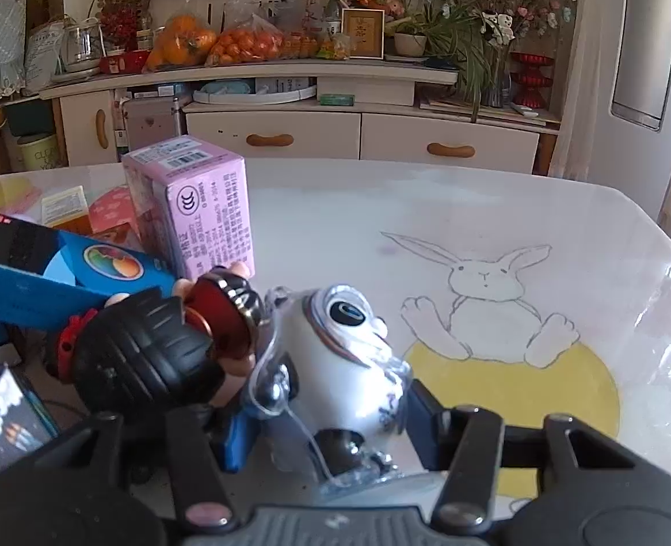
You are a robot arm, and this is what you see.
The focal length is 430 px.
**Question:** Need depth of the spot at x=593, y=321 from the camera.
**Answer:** 21.1 centimeters

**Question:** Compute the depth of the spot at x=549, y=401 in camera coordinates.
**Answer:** 16.7 centimeters

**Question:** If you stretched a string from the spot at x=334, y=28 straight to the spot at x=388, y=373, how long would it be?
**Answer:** 128.4 centimeters

